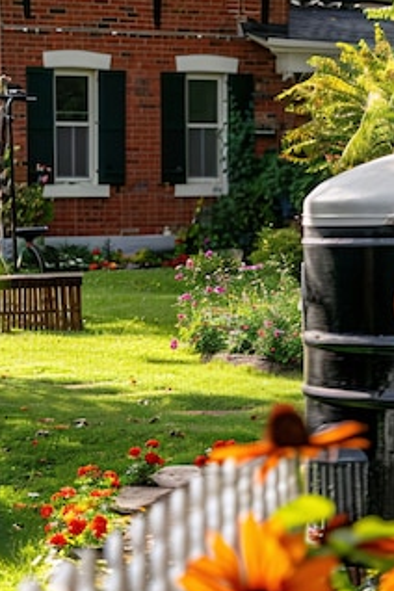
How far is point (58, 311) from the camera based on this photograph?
14.7m

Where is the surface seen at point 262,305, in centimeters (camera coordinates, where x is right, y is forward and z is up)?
(52, 1314, -8)

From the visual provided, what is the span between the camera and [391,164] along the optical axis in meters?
6.40

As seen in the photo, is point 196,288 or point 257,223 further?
point 257,223

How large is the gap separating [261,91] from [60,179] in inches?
125

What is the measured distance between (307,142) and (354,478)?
13.8 metres

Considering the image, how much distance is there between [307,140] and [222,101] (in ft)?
8.43

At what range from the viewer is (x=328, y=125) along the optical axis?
19770mm

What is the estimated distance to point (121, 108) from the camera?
21.6 metres

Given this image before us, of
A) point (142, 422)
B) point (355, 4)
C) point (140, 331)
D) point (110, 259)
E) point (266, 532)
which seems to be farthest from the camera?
point (355, 4)

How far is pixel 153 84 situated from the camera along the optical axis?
21879 millimetres

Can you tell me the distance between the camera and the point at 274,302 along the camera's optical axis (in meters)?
13.5

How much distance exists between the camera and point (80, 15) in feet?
69.9

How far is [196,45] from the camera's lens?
72.8 ft

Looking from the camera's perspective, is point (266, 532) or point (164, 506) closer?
point (266, 532)

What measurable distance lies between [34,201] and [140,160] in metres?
2.10

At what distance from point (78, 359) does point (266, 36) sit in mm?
10377

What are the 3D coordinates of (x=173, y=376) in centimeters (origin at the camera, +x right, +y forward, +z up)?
(-17, 1190, -58)

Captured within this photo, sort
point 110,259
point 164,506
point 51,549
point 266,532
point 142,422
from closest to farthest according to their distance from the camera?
point 266,532 → point 164,506 → point 51,549 → point 142,422 → point 110,259

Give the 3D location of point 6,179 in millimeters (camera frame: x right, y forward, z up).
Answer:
(-2197, 19082, 1340)

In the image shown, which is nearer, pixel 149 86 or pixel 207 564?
pixel 207 564

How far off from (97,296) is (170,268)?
3.21 m

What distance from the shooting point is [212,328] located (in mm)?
13326
